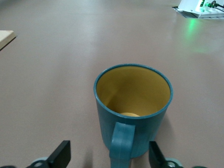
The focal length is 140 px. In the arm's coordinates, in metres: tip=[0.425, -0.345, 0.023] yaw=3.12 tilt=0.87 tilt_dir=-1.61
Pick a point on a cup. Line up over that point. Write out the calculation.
Cup: pixel (133, 107)
Spot straight below the gripper: (110, 144)
Gap right in the image ≈ 0.032 m
Gap up in the image ≈ 0.062 m
Image right, in the arm's axes = (cos(yaw), sin(yaw)) = (cos(3.12), sin(3.12)) = (-1.000, 0.022)
Image up, in the arm's axes = (-sin(yaw), cos(yaw)) = (-0.022, -1.000)
Move = gap right × image right + gap up × image up = 0.032 × (-1.000, 0.022) + 0.062 × (-0.022, -1.000) = (-0.033, -0.061) m
Goal = tip + move = (0.425, -0.345) + (-0.033, -0.061) = (0.392, -0.406) m
Length of the move = √((-0.033)² + (-0.061)²) = 0.069 m
Already lined up (within 0.02 m)? 0.069 ≥ 0.02, so no
